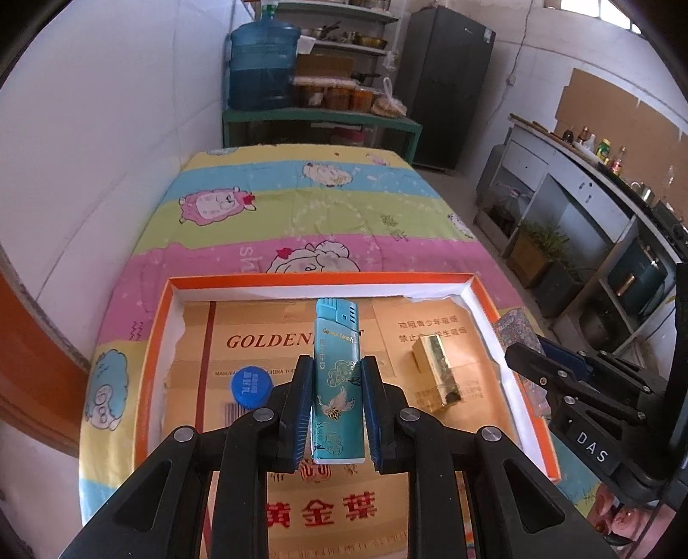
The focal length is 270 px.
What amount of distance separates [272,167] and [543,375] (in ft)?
1.607

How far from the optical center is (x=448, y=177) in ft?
6.787

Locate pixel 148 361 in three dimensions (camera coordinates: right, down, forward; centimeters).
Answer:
(-13.8, 5.6, 14.3)

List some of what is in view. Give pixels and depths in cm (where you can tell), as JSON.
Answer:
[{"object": "gold block", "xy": [439, 373], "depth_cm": 18.6}, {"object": "dark fridge", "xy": [448, 81], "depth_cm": 151.0}, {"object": "water jug", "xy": [262, 64]}, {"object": "teal lighter", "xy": [336, 366], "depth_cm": 11.8}, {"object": "striped cartoon sheet", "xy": [301, 206], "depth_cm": 36.0}, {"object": "blue bottle cap", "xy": [252, 386], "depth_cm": 16.1}]

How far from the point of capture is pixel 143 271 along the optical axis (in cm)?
23.7

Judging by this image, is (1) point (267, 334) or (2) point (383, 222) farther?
(2) point (383, 222)

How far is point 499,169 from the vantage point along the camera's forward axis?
49.74 inches

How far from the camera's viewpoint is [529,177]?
1.057 metres

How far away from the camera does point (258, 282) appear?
219mm

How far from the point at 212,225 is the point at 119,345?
0.621ft

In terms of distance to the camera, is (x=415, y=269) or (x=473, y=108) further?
(x=473, y=108)

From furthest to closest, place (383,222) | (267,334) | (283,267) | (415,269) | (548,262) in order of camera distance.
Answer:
(548,262)
(383,222)
(415,269)
(283,267)
(267,334)

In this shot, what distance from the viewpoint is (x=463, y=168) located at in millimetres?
2125

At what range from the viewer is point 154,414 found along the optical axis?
5.22 inches

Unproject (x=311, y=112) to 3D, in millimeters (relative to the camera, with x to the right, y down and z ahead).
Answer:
(-120, -651, 879)

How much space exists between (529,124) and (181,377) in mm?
1565

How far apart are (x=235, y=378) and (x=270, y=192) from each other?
0.300m

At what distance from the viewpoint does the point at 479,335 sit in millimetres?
240
